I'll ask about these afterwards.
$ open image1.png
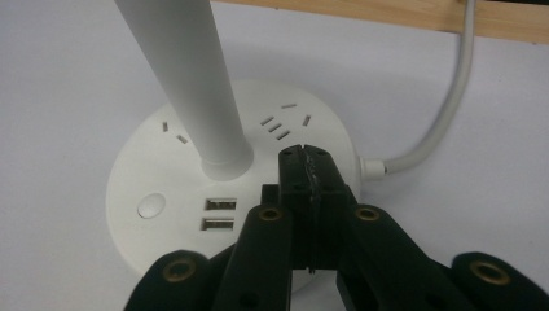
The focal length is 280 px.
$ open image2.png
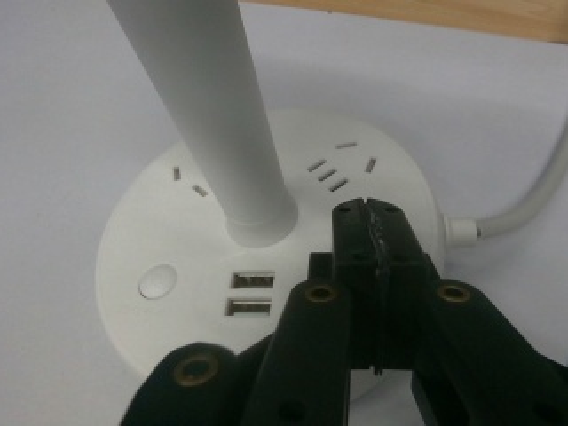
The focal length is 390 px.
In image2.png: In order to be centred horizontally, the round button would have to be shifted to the right.
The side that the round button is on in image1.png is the left.
